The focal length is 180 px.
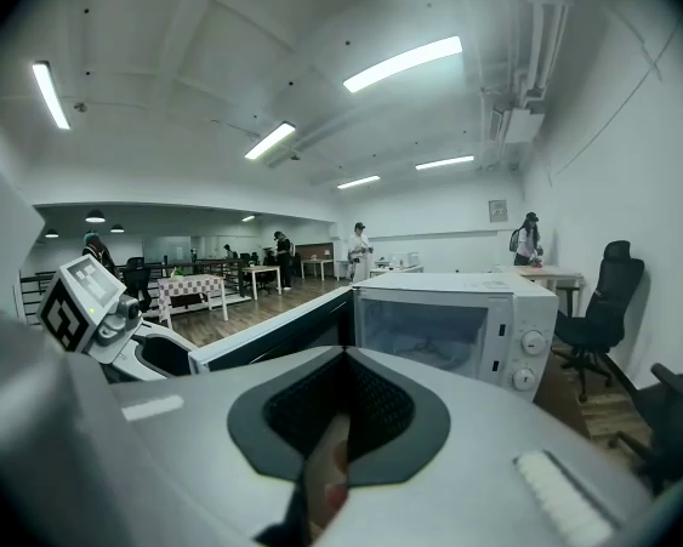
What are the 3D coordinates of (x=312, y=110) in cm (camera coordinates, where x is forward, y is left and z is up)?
(244.2, 52.4, 275.7)

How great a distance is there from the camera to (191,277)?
260.8 cm

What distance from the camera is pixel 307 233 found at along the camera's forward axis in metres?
6.44

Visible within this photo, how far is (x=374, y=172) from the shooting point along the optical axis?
4.42 metres

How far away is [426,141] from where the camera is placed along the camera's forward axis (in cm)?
312.3

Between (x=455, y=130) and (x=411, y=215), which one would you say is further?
(x=411, y=215)

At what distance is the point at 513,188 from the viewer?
312.6cm

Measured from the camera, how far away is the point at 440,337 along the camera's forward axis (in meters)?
0.46

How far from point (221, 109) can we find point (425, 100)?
10.953ft

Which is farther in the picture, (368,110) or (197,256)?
(197,256)

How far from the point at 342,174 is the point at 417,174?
6.811 feet

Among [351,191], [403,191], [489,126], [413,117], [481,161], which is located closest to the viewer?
[489,126]

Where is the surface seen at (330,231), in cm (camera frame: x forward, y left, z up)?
(624.6, 38.5, 147.5)

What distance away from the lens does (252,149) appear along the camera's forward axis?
2381mm

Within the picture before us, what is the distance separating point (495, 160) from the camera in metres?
2.96

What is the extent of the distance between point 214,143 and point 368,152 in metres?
3.44

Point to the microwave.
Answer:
(456, 320)

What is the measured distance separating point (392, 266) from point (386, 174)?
3.35m
